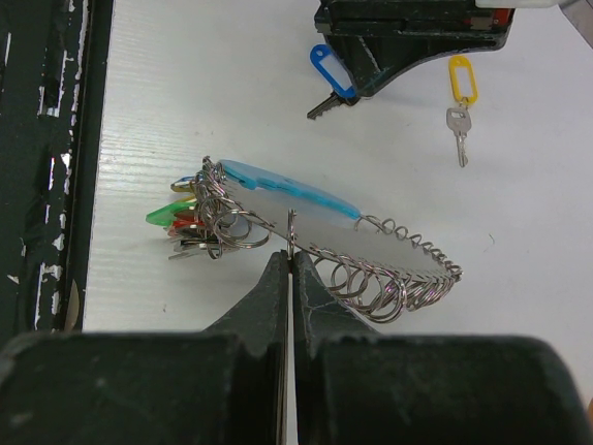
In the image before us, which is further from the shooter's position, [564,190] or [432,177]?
[564,190]

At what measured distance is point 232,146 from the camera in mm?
273

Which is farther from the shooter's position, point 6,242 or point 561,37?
point 561,37

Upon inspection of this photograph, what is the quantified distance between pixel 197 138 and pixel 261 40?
9.2 centimetres

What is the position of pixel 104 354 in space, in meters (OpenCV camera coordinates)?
(-0.016, 0.011, 0.033)

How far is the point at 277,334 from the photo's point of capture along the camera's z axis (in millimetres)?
77

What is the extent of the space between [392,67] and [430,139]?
0.099 m

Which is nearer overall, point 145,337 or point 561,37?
point 145,337

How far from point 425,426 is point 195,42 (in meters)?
0.293

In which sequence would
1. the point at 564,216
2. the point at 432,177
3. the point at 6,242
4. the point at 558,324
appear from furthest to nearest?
the point at 564,216 > the point at 558,324 > the point at 432,177 > the point at 6,242

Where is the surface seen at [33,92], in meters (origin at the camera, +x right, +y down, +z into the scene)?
(-0.155, -0.077, 0.234)

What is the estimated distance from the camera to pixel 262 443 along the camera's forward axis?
0.203 feet

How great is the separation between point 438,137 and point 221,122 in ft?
0.596

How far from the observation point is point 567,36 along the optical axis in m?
0.418

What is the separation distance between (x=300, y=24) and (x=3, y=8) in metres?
0.192

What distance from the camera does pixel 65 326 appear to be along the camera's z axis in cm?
22.5

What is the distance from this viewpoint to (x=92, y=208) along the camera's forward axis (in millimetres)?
238

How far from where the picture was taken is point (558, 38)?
41.2cm

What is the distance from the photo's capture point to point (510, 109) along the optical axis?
1.219 feet

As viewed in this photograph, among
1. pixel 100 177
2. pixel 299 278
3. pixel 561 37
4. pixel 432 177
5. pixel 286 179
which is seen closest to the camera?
pixel 299 278

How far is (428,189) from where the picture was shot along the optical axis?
1.064 feet

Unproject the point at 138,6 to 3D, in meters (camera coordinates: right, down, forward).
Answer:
(-0.106, -0.145, 0.265)

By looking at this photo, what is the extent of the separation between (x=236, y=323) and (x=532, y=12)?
1.550ft
